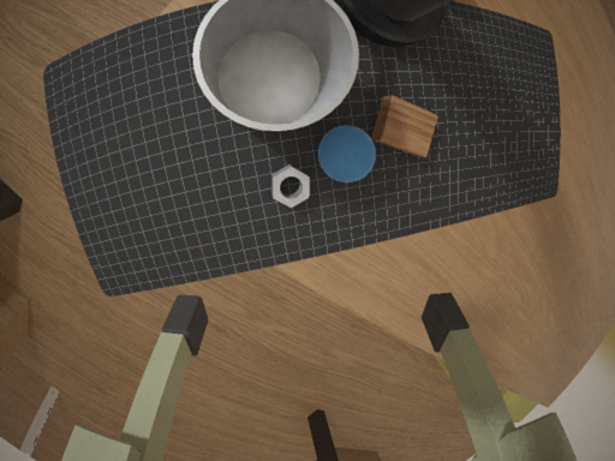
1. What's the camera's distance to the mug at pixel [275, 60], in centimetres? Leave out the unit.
17.5
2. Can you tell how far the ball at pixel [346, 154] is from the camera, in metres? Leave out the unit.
0.173
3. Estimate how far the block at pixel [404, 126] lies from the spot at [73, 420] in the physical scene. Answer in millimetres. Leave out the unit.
2560
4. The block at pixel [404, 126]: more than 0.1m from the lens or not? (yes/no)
Yes
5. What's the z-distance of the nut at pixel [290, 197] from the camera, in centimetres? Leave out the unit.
20.7
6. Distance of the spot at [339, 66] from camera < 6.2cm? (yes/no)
No
